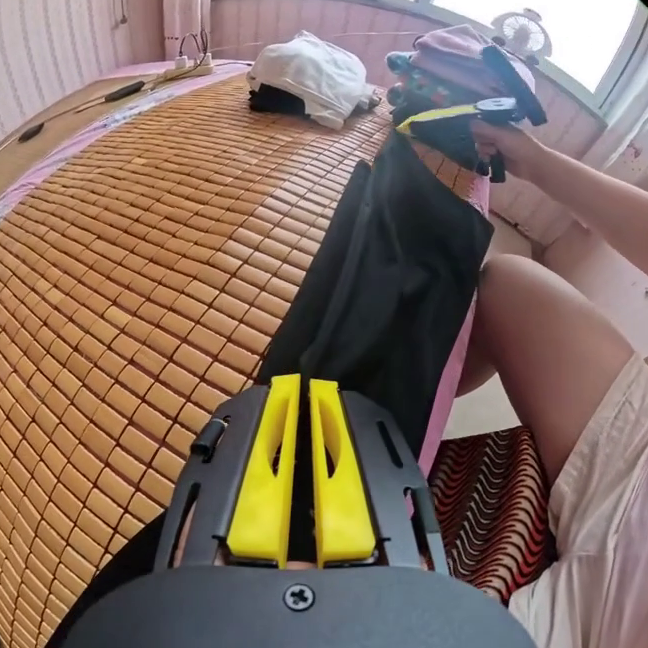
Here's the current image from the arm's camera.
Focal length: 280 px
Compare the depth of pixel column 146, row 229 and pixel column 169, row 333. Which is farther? pixel column 146, row 229
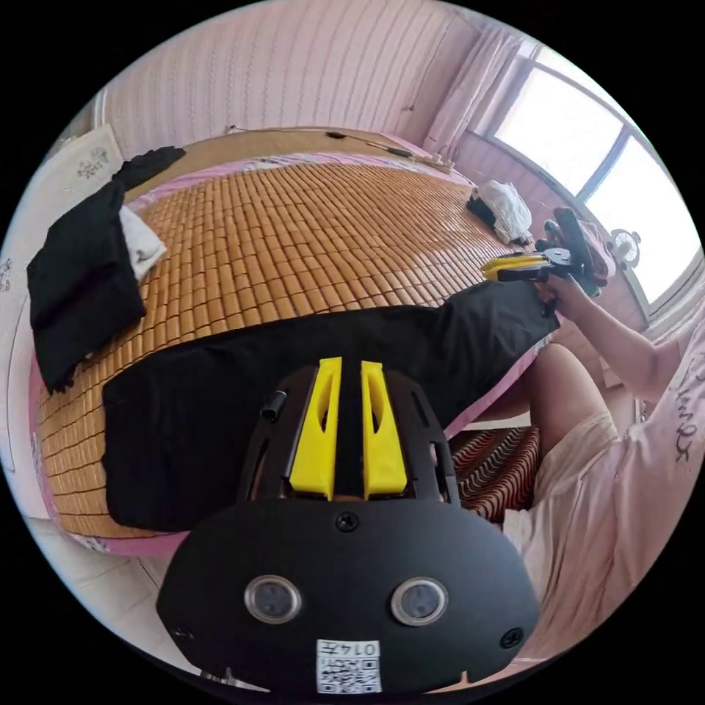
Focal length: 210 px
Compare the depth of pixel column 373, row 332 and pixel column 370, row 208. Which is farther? pixel column 370, row 208
